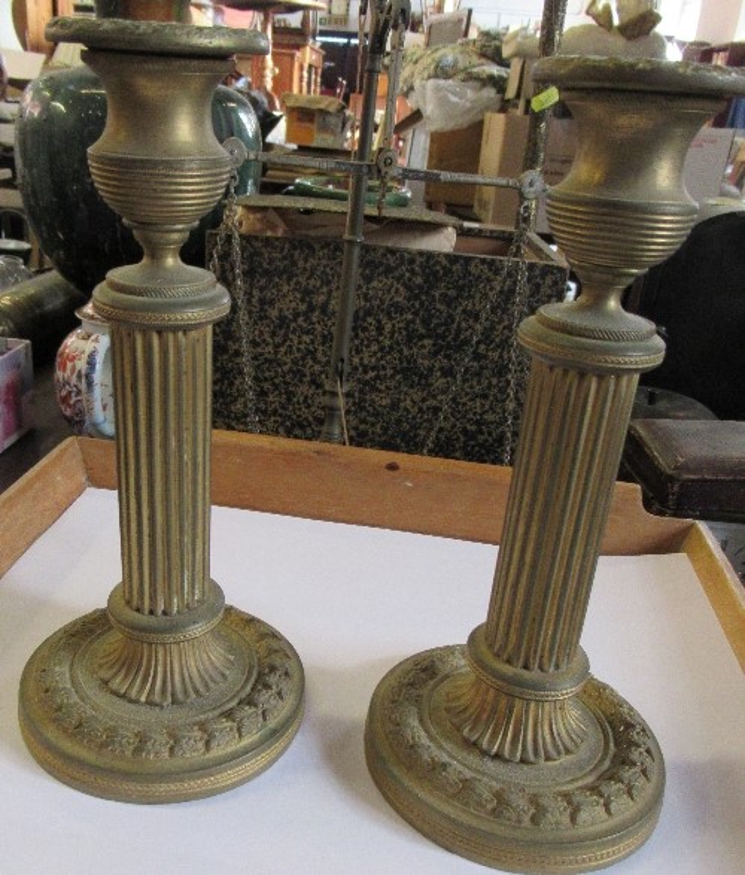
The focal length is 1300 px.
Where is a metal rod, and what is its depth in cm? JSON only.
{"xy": [373, 170], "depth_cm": 101.4}
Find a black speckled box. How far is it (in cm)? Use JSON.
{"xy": [383, 340], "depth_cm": 125.2}
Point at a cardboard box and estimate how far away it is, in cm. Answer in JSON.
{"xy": [560, 160], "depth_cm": 194.3}
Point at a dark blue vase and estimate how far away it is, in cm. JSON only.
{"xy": [73, 188], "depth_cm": 129.5}
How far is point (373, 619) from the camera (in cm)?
98.2
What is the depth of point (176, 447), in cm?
82.8
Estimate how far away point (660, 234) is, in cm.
75.6
